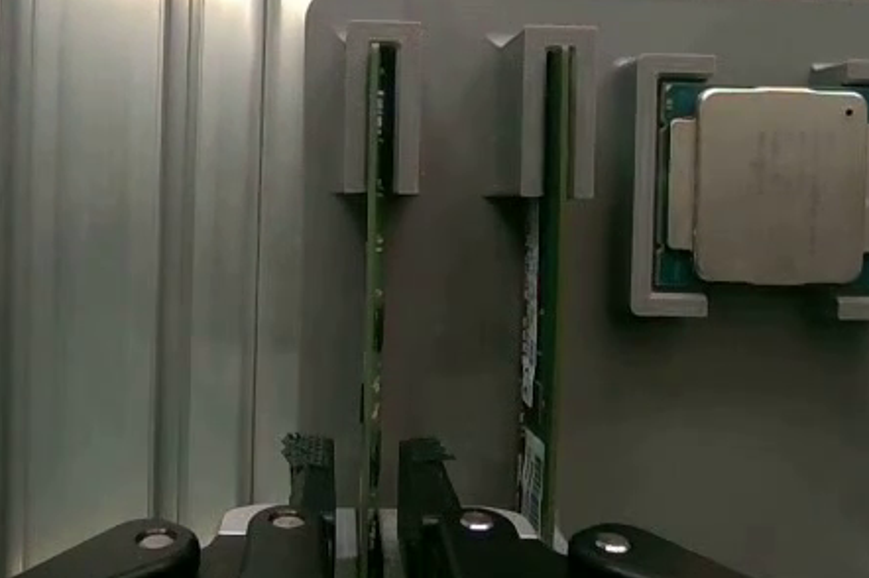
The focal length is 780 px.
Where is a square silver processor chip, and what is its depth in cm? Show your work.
Position in the image: (779, 187)
Edge pixels: (778, 284), (783, 90)
Apparent span = sqrt((783 - 778)**2 + (284 - 90)**2) = 194 px
True span ~ 4.3 cm
Depth = focal length * true span / apparent span = 780 * 4.3 / 194 = 17.3 cm
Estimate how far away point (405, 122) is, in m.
0.158
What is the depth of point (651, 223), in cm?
17.1
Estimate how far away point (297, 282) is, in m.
0.186
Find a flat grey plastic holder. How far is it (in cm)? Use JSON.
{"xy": [464, 329], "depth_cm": 18.1}
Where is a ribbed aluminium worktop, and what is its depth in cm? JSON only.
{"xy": [101, 132], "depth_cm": 18.6}
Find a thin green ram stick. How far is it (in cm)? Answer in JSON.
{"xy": [374, 307], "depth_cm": 16.4}
